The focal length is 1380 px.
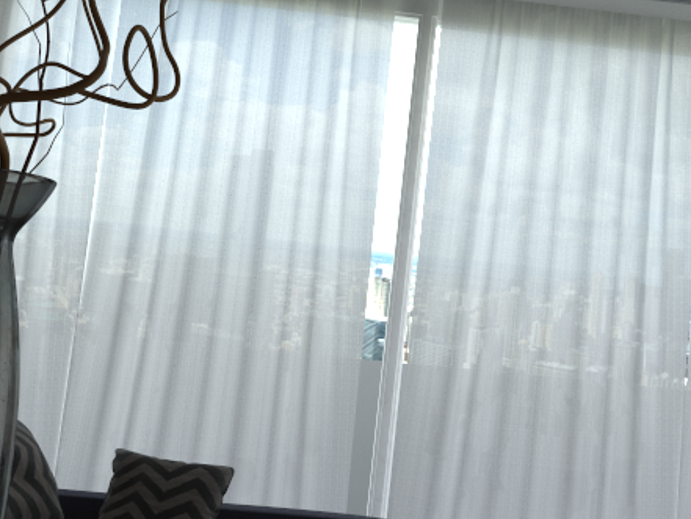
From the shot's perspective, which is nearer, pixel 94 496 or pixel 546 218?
pixel 94 496

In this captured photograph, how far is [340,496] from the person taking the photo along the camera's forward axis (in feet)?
18.0

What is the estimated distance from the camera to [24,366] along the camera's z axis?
5.51m

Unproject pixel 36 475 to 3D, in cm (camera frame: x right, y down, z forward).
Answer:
(-99, 69, 466)

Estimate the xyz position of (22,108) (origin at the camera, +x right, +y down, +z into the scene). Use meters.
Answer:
(-1.26, -0.60, 5.60)

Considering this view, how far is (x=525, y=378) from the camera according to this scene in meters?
5.48

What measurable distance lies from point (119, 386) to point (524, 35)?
2130 millimetres

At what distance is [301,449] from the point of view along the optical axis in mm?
5449

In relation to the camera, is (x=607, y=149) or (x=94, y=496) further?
(x=607, y=149)

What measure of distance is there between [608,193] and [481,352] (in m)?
0.83

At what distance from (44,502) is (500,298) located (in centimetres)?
191

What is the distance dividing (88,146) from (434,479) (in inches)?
74.2

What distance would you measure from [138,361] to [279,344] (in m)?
0.54

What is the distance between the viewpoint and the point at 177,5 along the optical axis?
222 inches

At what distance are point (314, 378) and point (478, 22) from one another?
5.18ft

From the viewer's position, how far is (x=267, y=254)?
555 cm

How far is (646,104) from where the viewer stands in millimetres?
5526

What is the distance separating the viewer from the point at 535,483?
5423mm

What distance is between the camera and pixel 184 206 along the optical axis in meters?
5.62

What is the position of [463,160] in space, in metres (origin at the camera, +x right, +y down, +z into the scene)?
(0.48, -0.40, 5.58)

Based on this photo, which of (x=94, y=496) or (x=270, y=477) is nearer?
(x=94, y=496)
